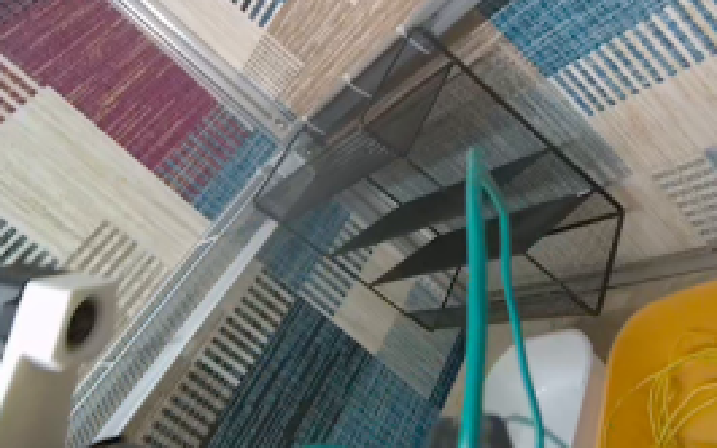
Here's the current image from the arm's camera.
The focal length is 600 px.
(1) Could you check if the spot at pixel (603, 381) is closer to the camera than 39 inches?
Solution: yes
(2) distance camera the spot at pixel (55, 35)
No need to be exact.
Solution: The depth is 33 inches.
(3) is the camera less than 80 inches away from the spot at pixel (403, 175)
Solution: yes
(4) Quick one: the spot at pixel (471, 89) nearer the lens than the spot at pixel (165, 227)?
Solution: yes
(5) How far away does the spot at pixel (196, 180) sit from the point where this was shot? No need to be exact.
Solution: Somewhere near 35 inches.
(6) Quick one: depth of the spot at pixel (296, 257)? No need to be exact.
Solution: I'd estimate 36 inches.
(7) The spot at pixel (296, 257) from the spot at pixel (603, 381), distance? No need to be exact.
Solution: I'd say 19 inches.
